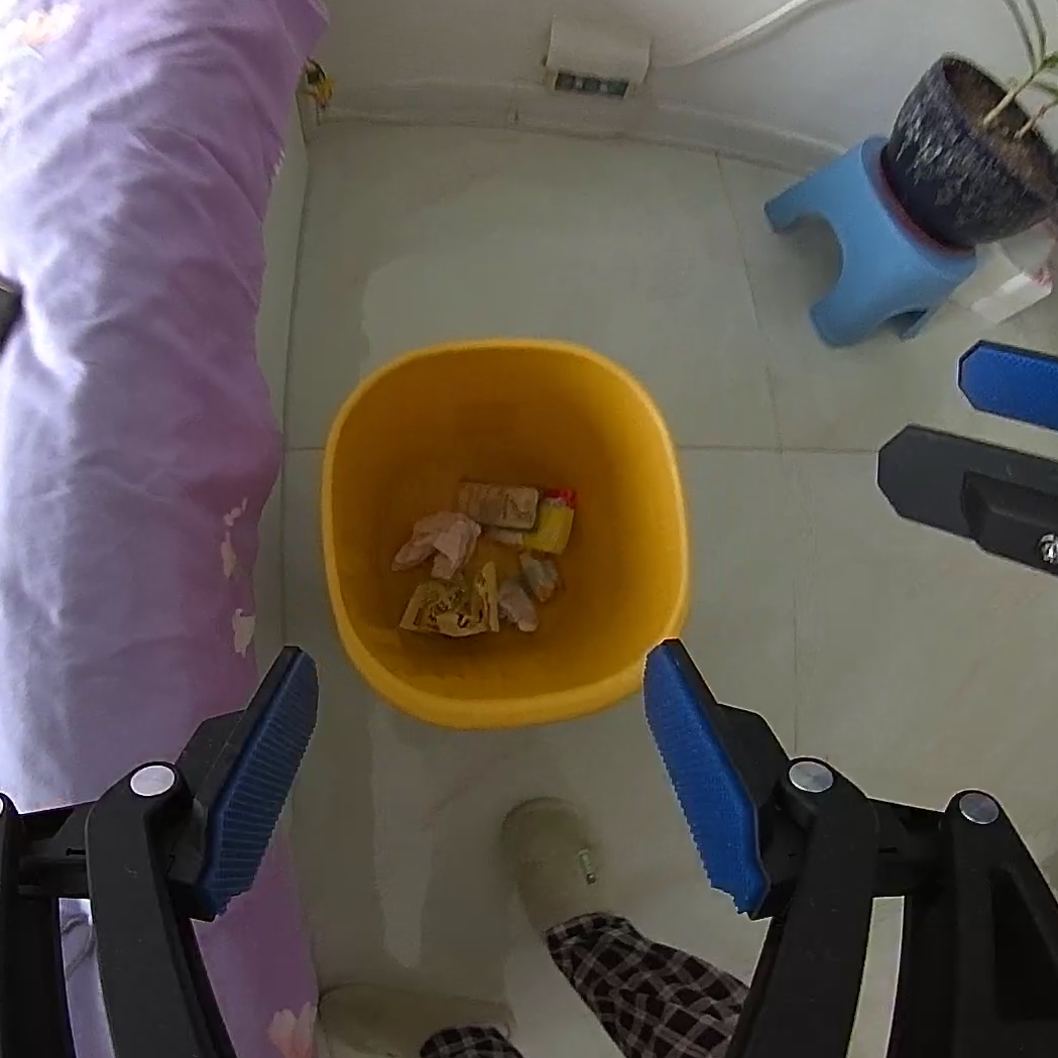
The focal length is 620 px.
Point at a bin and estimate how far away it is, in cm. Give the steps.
Pixel: (645, 438)
Edge pixels: (490, 340), (519, 727)
Apparent span = sqrt((519 - 490)**2 + (727 - 340)**2) = 388 px
Actual span ~ 22.7 cm
Distance from the camera = focal length * actual span / apparent span = 620 * 22.7 / 388 = 36.3 cm
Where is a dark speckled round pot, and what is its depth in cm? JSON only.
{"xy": [960, 156], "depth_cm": 47.4}
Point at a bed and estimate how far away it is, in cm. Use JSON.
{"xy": [99, 456], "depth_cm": 23.1}
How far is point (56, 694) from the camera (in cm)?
20.5
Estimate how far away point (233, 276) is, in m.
0.328
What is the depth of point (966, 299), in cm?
89.2
